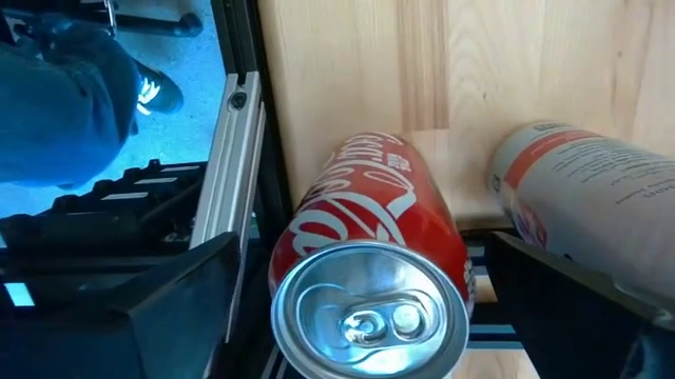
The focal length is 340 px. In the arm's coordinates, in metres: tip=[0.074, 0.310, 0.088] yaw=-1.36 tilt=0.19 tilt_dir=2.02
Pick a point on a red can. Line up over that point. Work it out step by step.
Red can: pixel (368, 220)
Going straight down, the gripper lands at: (371, 247)
Gap right in the image ≈ 0.000 m
Gap up in the image ≈ 0.014 m
Image right, in the arm's axes = (cos(yaw), sin(yaw)) = (cos(-1.36), sin(-1.36)) = (0.209, -0.978)
Image up, in the arm's axes = (-sin(yaw), cos(yaw)) = (0.978, 0.209)
Move = gap right × image right + gap up × image up = 0.000 × (0.209, -0.978) + 0.014 × (0.978, 0.209) = (0.014, 0.003) m
Target = tip + move = (0.074, 0.310) + (0.014, 0.003) = (0.088, 0.313) m
Distance to move = √(0.014² + 0.003²) = 0.014 m
Lined up to begin with (within 0.02 m)? 0.014 < 0.02, so yes
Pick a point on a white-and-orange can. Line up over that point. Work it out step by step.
White-and-orange can: pixel (591, 180)
Going straight down, the gripper lands at: (371, 247)
Gap right in the image ≈ 0.068 m
Gap up in the image ≈ 0.020 m
Image right, in the arm's axes = (cos(yaw), sin(yaw)) = (cos(-1.36), sin(-1.36)) = (0.209, -0.978)
Image up, in the arm's axes = (-sin(yaw), cos(yaw)) = (0.978, 0.209)
Move = gap right × image right + gap up × image up = 0.068 × (0.209, -0.978) + 0.020 × (0.978, 0.209) = (0.034, -0.062) m
Target = tip + move = (0.074, 0.310) + (0.034, -0.062) = (0.108, 0.248) m
Distance to move = √(0.034² + (-0.062)²) = 0.071 m
Lined up to begin with (within 0.02 m)? 0.071 ≥ 0.02, so no
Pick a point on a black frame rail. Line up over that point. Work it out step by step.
Black frame rail: pixel (273, 160)
Going straight down, the gripper lands at: (371, 247)
Gap right in the image ≈ -0.064 m
Gap up in the image ≈ -0.002 m
Image right, in the arm's axes = (cos(yaw), sin(yaw)) = (cos(-1.36), sin(-1.36)) = (0.209, -0.978)
Image up, in the arm's axes = (-sin(yaw), cos(yaw)) = (0.978, 0.209)
Move = gap right × image right + gap up × image up = -0.064 × (0.209, -0.978) + (-0.002) × (0.978, 0.209) = (-0.015, 0.062) m
Target = tip + move = (0.074, 0.310) + (-0.015, 0.062) = (0.059, 0.372) m
Distance to move = √((-0.015)² + 0.062²) = 0.064 m
Lined up to begin with (within 0.02 m)? 0.064 ≥ 0.02, so no
